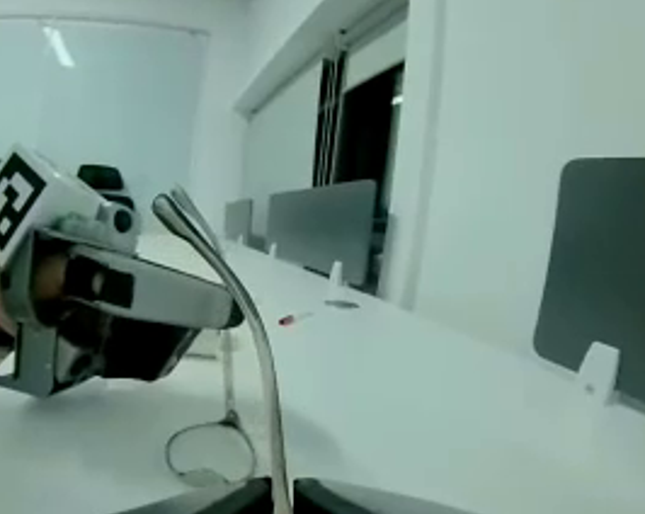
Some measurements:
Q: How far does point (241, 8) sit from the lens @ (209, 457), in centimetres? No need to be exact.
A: ~340 cm
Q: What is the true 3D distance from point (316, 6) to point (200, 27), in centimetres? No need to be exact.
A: ~175 cm
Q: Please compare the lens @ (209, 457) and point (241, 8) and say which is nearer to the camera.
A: The lens @ (209, 457)
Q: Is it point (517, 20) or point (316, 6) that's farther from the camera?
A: Point (316, 6)
